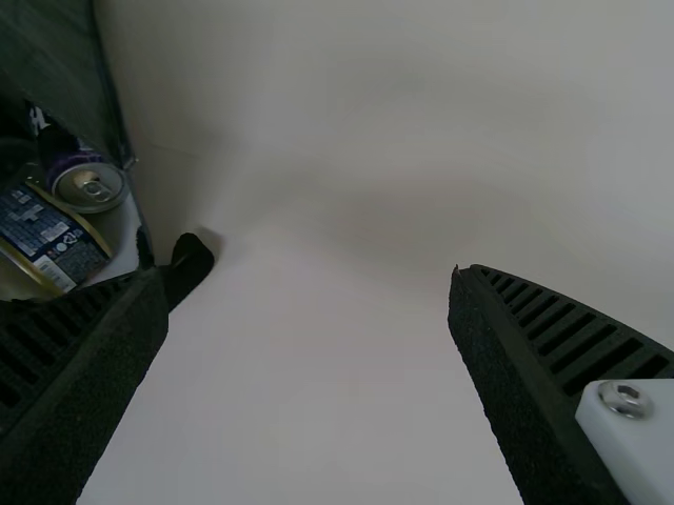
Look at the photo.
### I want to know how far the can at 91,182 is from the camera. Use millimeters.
319 mm

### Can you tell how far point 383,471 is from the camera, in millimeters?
229 mm

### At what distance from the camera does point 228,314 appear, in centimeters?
28.7 cm

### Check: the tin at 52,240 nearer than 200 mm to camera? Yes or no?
no

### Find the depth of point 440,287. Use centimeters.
25.3 cm

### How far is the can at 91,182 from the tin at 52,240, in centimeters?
5.8 cm

